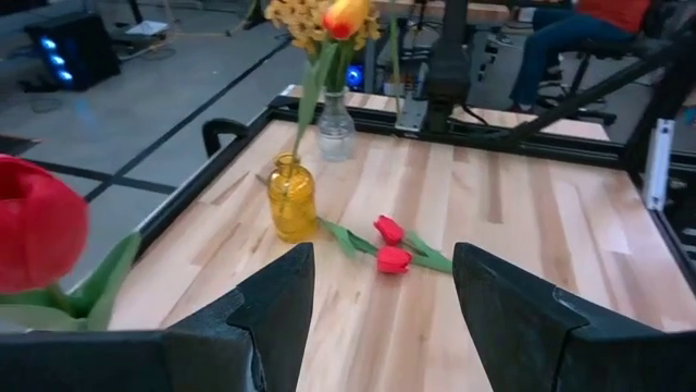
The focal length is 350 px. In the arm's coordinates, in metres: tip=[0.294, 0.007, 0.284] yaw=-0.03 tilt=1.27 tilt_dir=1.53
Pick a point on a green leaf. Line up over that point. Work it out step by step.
Green leaf: at (85, 294)
Going straight down, the gripper lands: below the image
Error right in the image ≈ -0.129 m
Error up in the image ≈ 0.022 m
Image right, in the arm's axes = (cos(yaw), sin(yaw)) = (cos(-0.03), sin(-0.03)) = (1.000, -0.030)
Image up, in the arm's axes = (-sin(yaw), cos(yaw)) = (0.030, 1.000)
Move = error right * image right + error up * image up = -0.129 * (1.000, -0.030) + 0.022 * (0.030, 1.000) = (-0.128, 0.026) m
Goal = tip + move = (0.294, 0.007) + (-0.128, 0.026) = (0.166, 0.033) m
Length of the move = sqrt((-0.128)^2 + 0.026^2) = 0.131 m
Lined up before the move (within 0.02 m)? 0.131 >= 0.02, so no
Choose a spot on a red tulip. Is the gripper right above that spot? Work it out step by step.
Red tulip: at (41, 207)
Going straight down, the gripper lands: below the image
Error right in the image ≈ -0.100 m
Error up in the image ≈ 0.002 m
Image right, in the arm's axes = (cos(yaw), sin(yaw)) = (cos(-0.03), sin(-0.03)) = (1.000, -0.030)
Image up, in the arm's axes = (-sin(yaw), cos(yaw)) = (0.030, 1.000)
Move = error right * image right + error up * image up = -0.100 * (1.000, -0.030) + 0.002 * (0.030, 1.000) = (-0.100, 0.005) m
Goal = tip + move = (0.294, 0.007) + (-0.100, 0.005) = (0.194, 0.012) m
Length of the move = sqrt((-0.100)^2 + 0.005^2) = 0.100 m
Lined up (within 0.02 m)? 0.100 >= 0.02, so no
